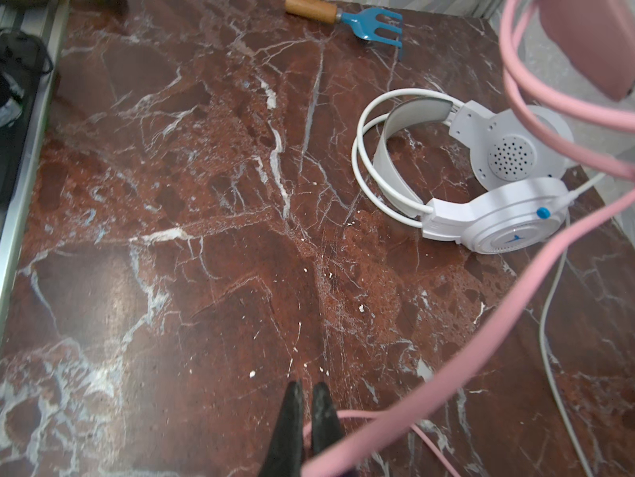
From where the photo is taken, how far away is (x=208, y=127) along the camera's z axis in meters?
0.303

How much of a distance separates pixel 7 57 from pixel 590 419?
682 millimetres

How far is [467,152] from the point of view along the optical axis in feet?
1.280

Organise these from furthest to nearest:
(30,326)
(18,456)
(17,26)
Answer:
(17,26) > (30,326) > (18,456)

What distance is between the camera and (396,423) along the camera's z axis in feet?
0.243

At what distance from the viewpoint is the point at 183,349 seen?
214mm

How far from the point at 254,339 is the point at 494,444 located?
0.757ft

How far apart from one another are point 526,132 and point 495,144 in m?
0.034

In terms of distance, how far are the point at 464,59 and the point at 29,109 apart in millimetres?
618

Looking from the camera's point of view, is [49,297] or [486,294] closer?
[49,297]

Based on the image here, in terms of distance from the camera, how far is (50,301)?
8.00 inches

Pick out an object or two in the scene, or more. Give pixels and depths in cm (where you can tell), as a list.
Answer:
- white headset (489, 219): 25.5 cm
- pink cable (510, 314)

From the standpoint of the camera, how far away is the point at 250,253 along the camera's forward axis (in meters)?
0.259

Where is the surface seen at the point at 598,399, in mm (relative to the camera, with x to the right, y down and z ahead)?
(286, 153, 288)

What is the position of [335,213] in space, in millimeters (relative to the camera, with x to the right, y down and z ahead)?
(18, -26, 299)

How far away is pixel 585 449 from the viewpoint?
26.5cm

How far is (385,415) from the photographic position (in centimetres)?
7.4

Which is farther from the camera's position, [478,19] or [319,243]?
[478,19]
